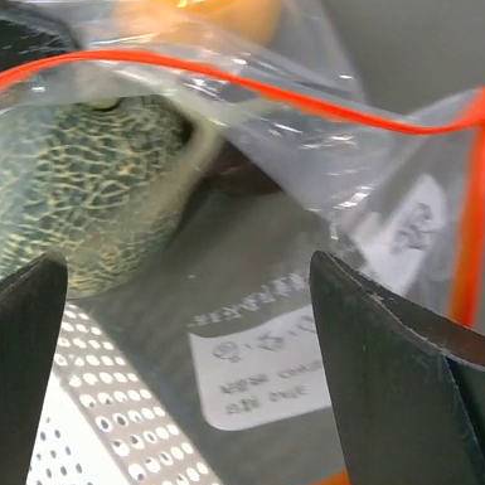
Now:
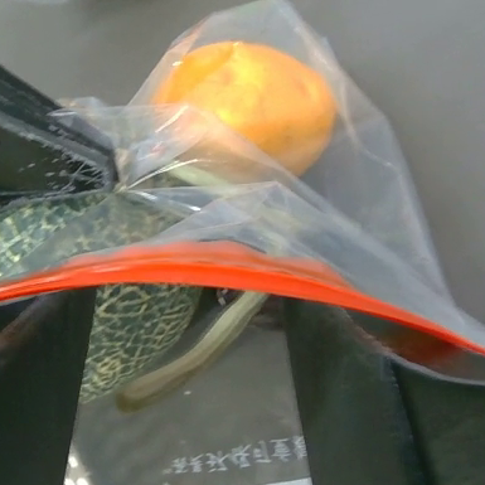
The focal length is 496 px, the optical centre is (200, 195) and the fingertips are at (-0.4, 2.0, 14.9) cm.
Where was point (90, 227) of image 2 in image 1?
[64, 135]
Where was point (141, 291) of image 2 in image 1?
[121, 183]
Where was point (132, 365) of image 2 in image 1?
[132, 250]
